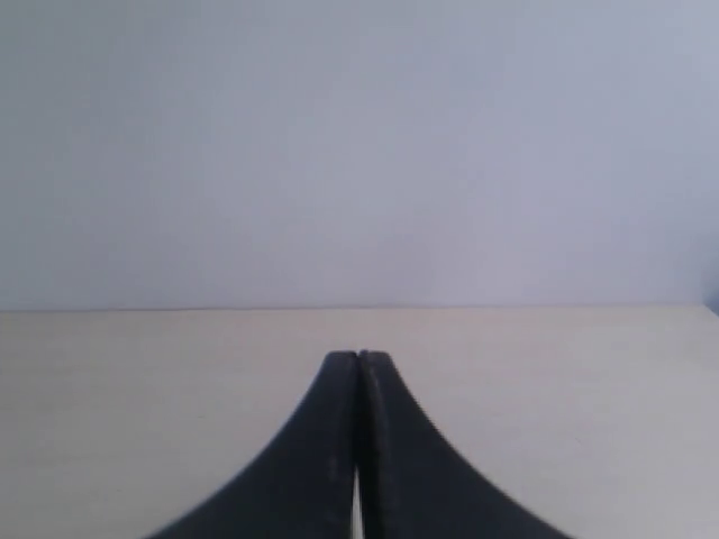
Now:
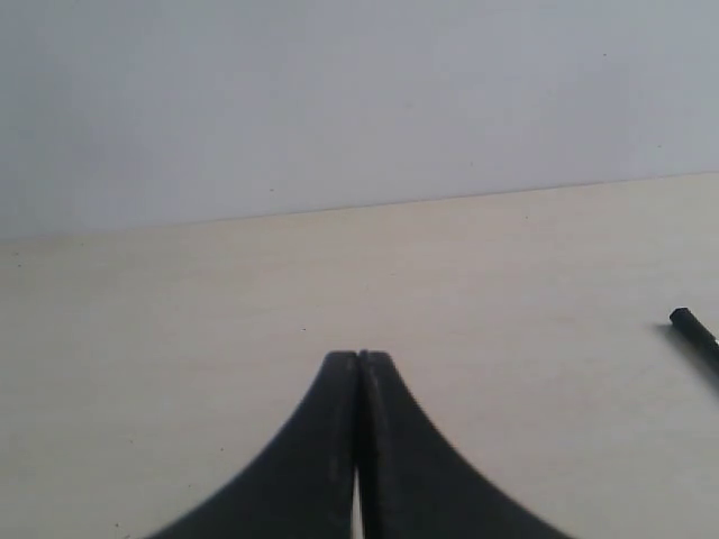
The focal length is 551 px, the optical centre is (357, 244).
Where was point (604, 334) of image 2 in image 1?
hidden
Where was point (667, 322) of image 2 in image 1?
hidden
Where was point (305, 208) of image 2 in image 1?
[128, 313]
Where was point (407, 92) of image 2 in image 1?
[248, 228]
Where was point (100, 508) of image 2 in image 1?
out of view
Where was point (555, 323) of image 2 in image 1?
hidden
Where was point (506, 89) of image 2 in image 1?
[340, 236]
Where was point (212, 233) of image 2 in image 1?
[17, 337]
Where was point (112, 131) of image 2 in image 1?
out of view
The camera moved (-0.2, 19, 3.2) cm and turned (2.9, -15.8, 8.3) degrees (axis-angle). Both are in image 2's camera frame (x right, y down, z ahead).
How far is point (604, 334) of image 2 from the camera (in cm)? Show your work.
Match in image 1: hidden, so can't triangulate
Estimated depth ≈ 43.8 cm
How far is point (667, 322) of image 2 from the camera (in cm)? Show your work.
Match in image 1: hidden, so can't triangulate
Estimated depth ≈ 44.4 cm
